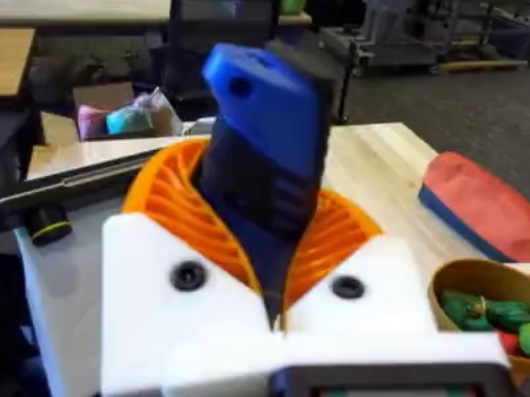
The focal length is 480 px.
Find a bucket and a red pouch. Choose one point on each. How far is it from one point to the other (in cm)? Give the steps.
Bucket: at (462, 271), depth ~ 54.8 cm
Red pouch: at (488, 205), depth ~ 71.2 cm
Gap in the image plane ~ 11.9 cm
Depth gap = 71.2 - 54.8 = 16.4 cm
Total distance = sqrt(gap in the image plane**2 + depth gap**2) = sqrt(11.9**2 + 16.4**2) = 20.3 cm
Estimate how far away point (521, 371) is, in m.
0.439
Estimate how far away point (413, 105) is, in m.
3.610
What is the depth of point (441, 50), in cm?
431.4
